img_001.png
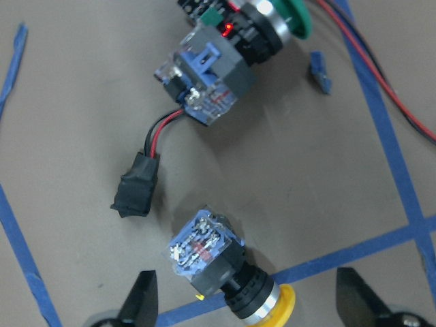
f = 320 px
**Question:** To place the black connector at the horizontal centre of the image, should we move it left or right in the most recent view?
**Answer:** right

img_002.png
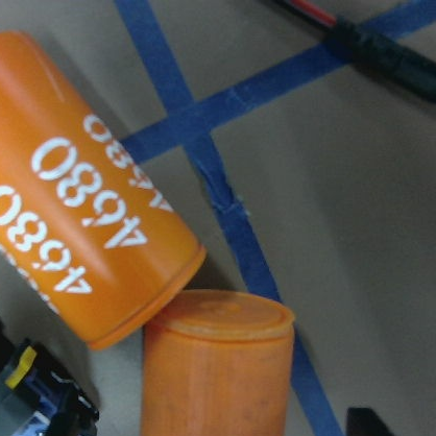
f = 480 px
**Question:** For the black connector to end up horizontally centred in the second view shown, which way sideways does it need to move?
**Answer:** left

